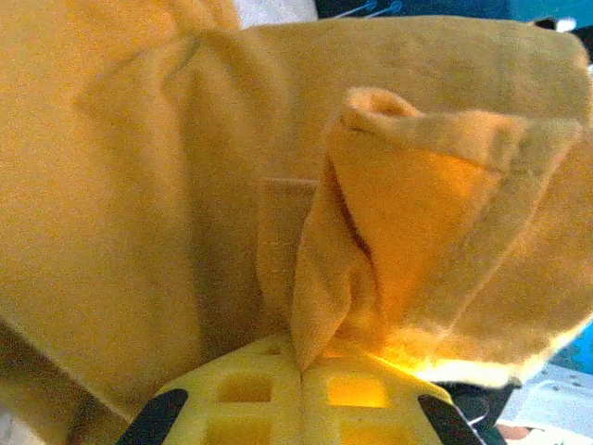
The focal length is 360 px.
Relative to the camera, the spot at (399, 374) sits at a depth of 6.9 cm.
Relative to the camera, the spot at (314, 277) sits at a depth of 7.6 cm.
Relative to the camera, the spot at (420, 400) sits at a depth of 6.0 cm.
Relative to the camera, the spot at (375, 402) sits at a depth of 6.8 cm.
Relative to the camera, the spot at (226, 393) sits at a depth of 6.8 cm.
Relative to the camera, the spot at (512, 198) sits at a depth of 6.7 cm.
